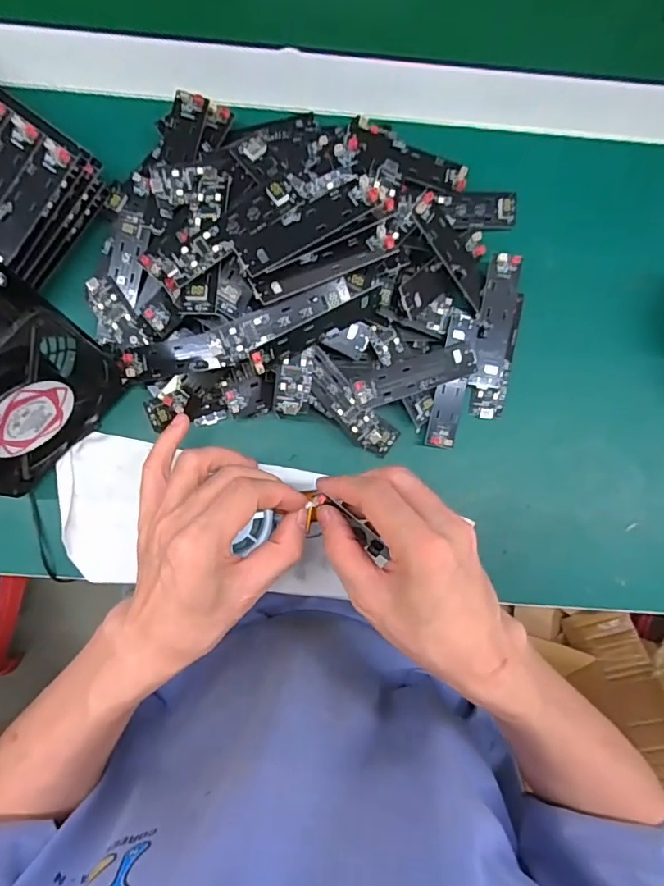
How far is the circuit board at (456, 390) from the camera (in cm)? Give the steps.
Endpoints: (469, 316), (439, 448)
Real size ~ 9.8 cm
Apparent size = sqrt((469 - 439)**2 + (448 - 316)**2) = 135 px
Focal length ~ 510 px
Depth = focal length * real size / apparent size = 510 * 9.8 / 135 = 37.0 cm
